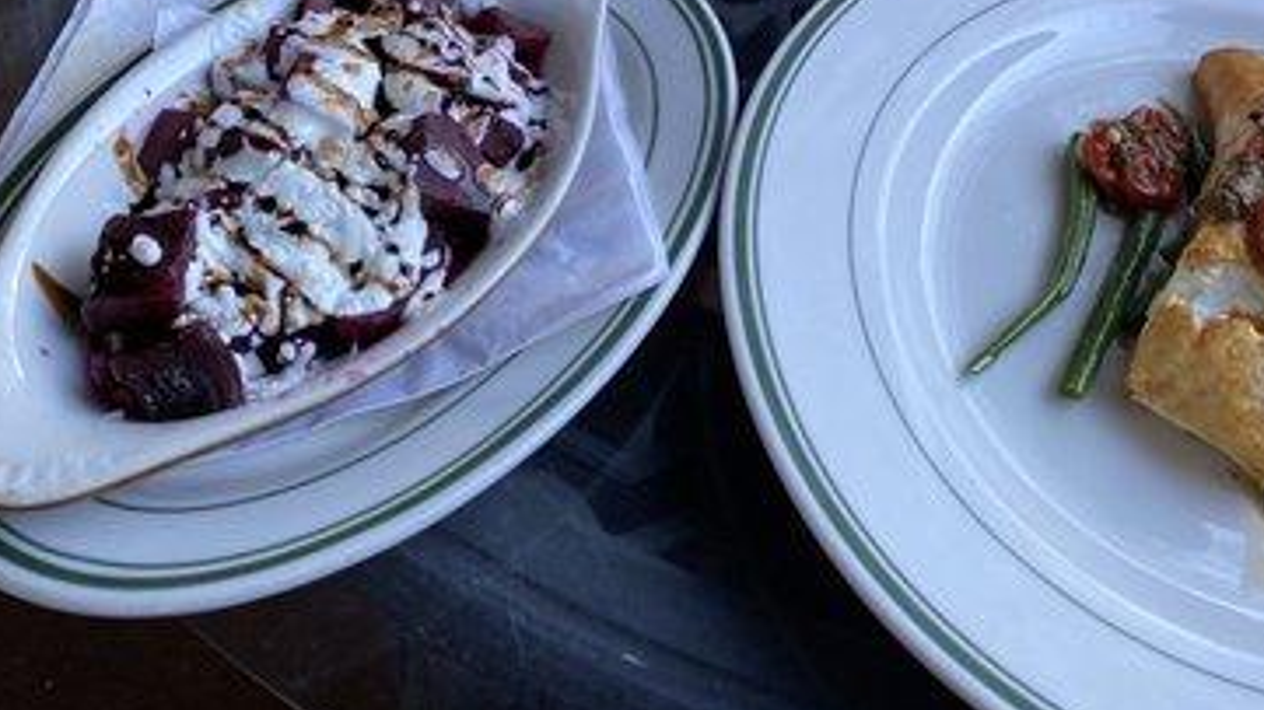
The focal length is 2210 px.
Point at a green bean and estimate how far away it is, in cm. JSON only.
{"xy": [1059, 271], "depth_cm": 54.9}
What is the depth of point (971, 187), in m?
0.57
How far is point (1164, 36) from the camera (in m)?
0.61
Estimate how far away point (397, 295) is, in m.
0.50
